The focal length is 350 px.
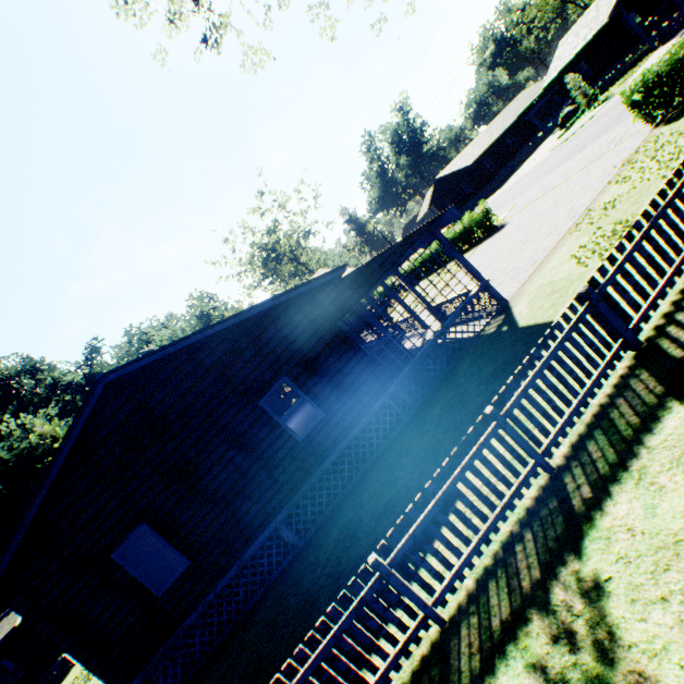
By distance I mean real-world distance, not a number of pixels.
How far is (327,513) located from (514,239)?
49.4 feet

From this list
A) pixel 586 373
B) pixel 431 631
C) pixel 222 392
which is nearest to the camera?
pixel 431 631

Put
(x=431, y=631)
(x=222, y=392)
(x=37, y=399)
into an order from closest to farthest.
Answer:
1. (x=431, y=631)
2. (x=222, y=392)
3. (x=37, y=399)

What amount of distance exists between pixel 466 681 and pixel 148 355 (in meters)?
8.43

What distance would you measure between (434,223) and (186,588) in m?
12.3

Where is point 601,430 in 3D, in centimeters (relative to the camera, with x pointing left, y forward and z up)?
(-360, 481, -123)

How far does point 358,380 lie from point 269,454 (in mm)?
3195

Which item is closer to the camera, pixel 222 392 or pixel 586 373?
pixel 586 373

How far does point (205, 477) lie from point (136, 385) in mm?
2976

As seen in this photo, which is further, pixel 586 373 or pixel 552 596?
pixel 586 373

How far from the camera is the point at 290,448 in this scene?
9.56 m

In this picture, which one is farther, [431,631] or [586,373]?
[586,373]

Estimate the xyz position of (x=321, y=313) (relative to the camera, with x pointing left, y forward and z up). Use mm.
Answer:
(583, 10078, 830)

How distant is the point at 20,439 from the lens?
33189 mm

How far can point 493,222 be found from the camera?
23632 millimetres

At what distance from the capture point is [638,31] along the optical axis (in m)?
27.2

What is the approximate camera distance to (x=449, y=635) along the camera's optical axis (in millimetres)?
4281

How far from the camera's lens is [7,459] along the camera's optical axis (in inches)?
1247

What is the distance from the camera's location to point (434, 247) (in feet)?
94.5

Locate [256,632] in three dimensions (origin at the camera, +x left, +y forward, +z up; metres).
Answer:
(1.95, 7.90, -6.62)

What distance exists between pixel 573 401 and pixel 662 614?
126 inches

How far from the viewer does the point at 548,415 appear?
201 inches

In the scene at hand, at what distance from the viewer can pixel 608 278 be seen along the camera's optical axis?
548cm
